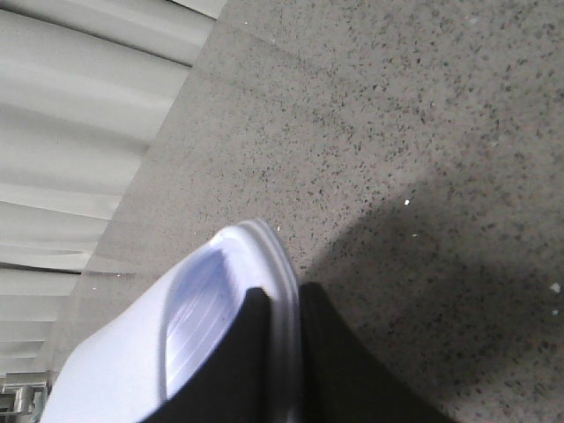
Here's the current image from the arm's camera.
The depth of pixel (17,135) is 608 mm.
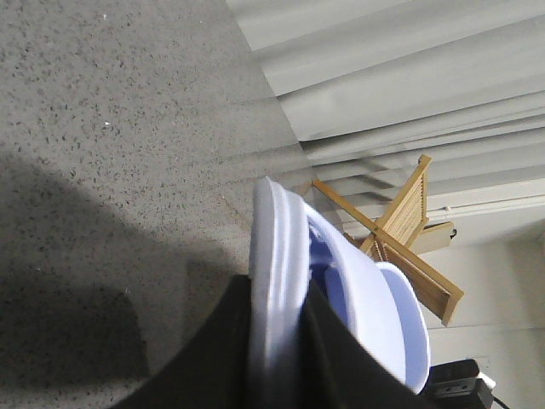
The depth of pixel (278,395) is 86 mm.
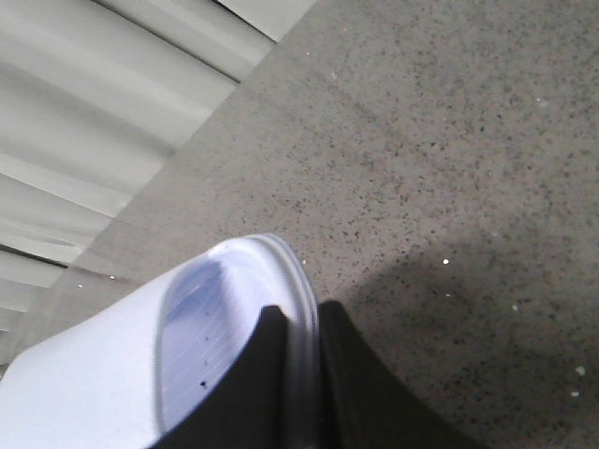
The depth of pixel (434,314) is 230 mm.
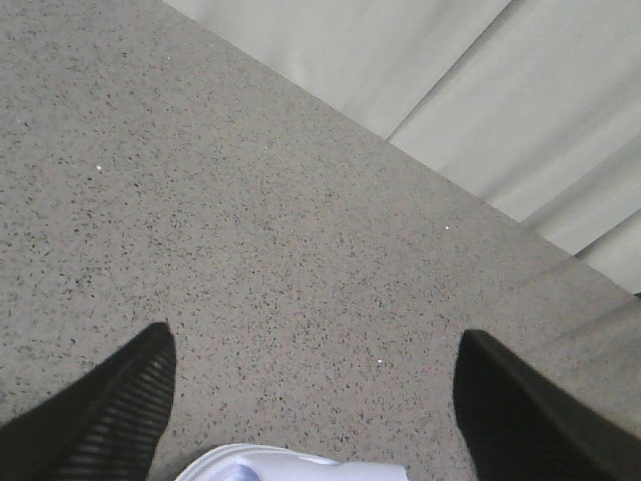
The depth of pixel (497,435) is 95 mm.
